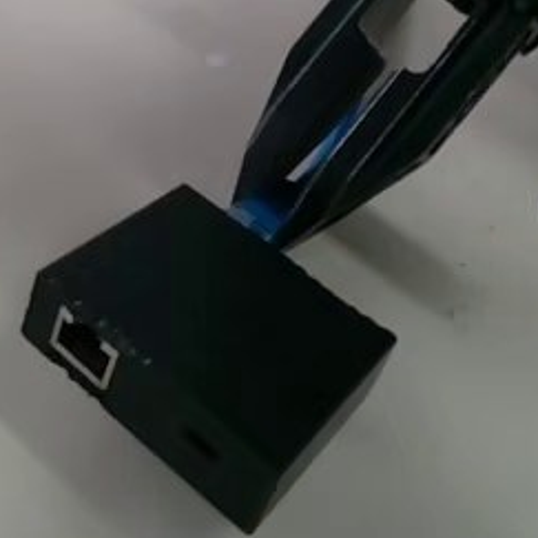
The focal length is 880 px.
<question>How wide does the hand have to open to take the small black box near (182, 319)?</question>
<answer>0.057 meters</answer>
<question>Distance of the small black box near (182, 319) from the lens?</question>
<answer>0.162 meters</answer>
